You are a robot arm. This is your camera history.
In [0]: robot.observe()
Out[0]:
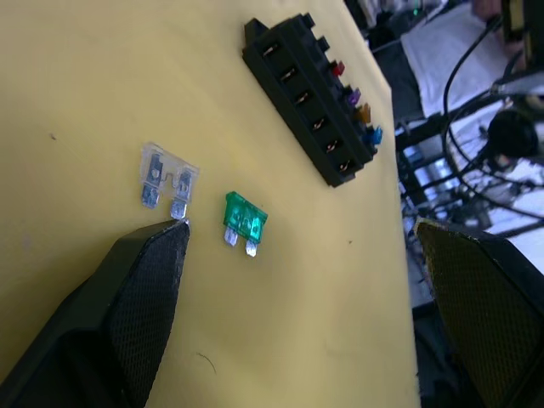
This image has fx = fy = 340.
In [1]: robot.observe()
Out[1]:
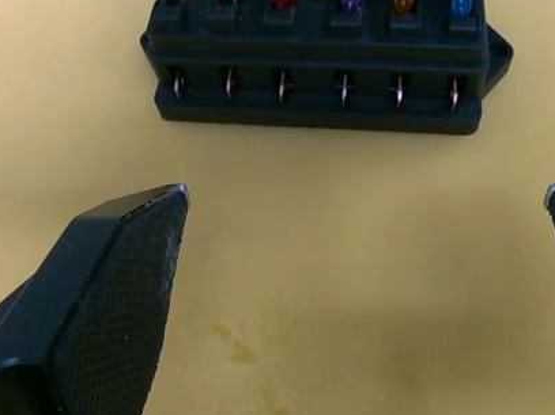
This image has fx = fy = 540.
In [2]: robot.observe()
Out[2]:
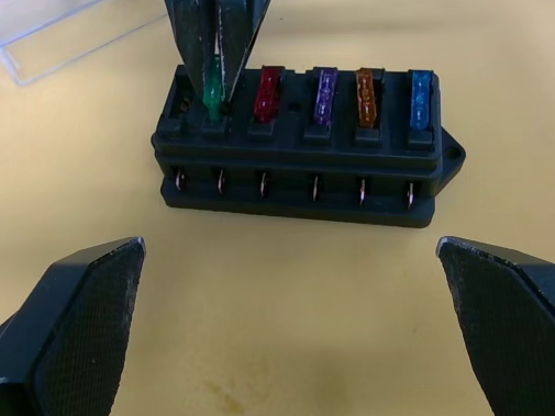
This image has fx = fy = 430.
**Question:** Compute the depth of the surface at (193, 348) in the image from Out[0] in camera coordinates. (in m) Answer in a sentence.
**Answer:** That's 0.088 m.

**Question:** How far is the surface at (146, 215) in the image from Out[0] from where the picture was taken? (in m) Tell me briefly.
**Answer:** Maybe 0.093 m.

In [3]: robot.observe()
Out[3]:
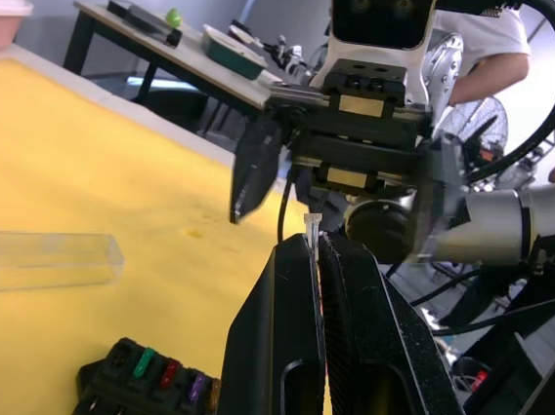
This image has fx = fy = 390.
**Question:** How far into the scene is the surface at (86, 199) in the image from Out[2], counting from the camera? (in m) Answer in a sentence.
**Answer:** The depth is 0.163 m.

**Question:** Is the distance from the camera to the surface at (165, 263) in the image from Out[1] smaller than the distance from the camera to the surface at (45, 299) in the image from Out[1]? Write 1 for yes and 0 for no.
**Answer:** 0

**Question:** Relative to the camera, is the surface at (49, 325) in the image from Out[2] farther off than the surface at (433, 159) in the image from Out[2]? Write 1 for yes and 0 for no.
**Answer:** 0

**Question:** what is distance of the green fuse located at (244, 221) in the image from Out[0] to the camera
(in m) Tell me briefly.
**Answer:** About 0.120 m.

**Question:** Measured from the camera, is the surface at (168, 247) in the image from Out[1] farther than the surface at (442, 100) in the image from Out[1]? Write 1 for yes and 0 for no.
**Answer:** 0

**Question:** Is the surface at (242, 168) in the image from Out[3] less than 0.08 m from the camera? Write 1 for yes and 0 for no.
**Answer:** 0

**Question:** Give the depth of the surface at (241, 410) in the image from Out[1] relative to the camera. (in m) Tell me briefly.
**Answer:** About 0.128 m from the camera.

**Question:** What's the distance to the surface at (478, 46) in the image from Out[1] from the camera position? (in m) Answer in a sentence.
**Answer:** The surface at (478, 46) in the image from Out[1] sits about 0.130 m away.

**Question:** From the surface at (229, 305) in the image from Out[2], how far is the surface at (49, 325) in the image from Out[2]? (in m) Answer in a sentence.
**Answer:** It comes to 0.081 m.

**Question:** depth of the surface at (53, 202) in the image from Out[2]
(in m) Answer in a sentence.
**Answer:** It's 0.161 m away.

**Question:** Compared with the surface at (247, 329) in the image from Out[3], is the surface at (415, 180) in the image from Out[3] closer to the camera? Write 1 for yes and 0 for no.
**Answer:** 0

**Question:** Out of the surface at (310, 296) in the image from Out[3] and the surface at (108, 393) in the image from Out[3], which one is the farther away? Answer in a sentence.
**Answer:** The surface at (108, 393) in the image from Out[3] is more distant.

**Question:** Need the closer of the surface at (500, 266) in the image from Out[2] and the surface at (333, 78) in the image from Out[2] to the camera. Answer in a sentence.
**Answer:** The surface at (500, 266) in the image from Out[2] is closer to the camera.

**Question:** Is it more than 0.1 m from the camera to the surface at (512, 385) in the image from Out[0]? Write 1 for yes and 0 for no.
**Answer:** 0

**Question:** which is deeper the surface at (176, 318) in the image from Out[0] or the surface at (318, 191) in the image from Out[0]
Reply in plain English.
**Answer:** The surface at (318, 191) in the image from Out[0], I'd say.

